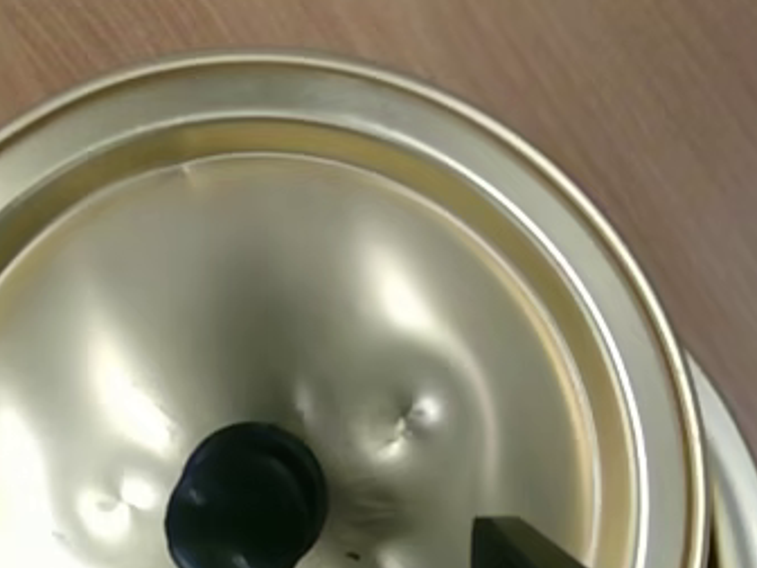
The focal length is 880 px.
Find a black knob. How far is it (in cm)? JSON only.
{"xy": [246, 501], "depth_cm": 15.4}
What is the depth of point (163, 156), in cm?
17.7
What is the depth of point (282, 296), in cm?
17.8
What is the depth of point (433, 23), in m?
0.26
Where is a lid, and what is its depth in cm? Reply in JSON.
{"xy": [230, 291], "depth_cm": 17.9}
